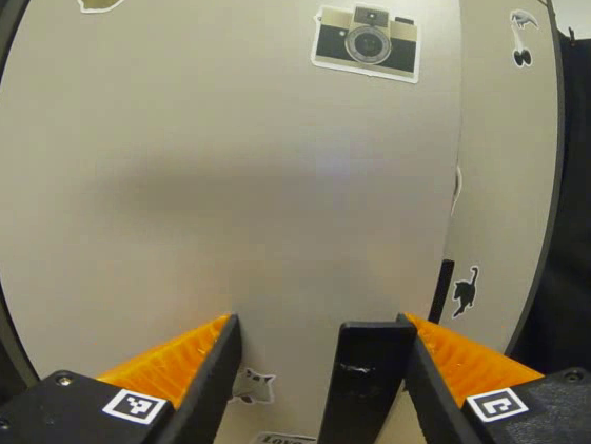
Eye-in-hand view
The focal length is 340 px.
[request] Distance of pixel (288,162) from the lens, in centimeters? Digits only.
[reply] 13.4
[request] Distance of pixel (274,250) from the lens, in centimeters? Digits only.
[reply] 14.0
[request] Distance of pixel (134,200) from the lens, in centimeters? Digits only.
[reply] 12.9
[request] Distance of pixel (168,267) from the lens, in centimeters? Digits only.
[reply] 13.6
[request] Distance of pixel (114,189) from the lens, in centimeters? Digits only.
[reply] 12.7
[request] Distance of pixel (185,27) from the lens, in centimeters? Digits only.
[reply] 11.6
